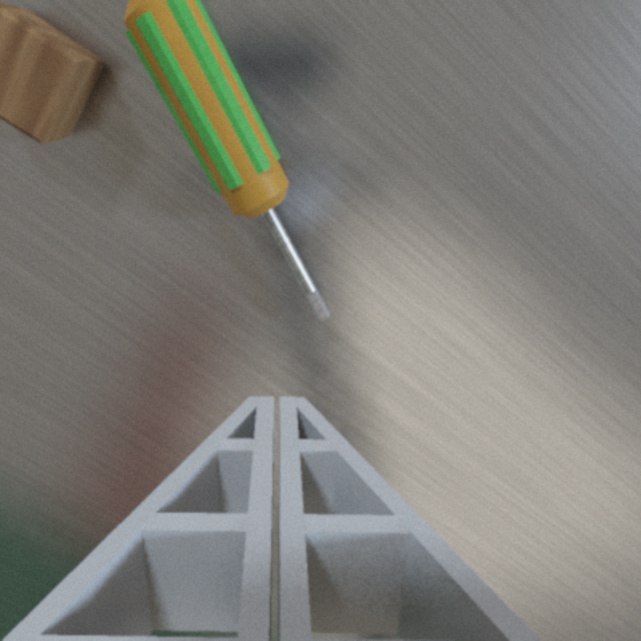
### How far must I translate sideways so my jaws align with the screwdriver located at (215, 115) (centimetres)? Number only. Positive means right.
-1.6

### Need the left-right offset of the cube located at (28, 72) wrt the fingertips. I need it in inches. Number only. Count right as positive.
-2.3

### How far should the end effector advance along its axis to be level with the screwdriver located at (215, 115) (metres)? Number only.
0.059

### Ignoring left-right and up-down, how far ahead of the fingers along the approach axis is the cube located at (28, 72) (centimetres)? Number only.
5.4

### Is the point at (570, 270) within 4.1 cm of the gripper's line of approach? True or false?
False.

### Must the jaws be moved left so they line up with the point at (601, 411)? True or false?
False.

